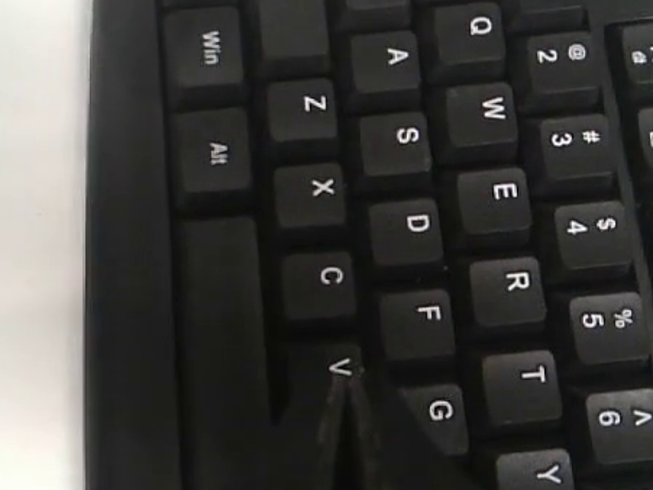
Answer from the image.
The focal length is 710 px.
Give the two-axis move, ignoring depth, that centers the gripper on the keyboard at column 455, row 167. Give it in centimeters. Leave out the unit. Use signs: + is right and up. [+2.4, +3.9]
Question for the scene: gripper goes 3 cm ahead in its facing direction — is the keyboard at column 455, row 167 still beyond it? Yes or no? yes
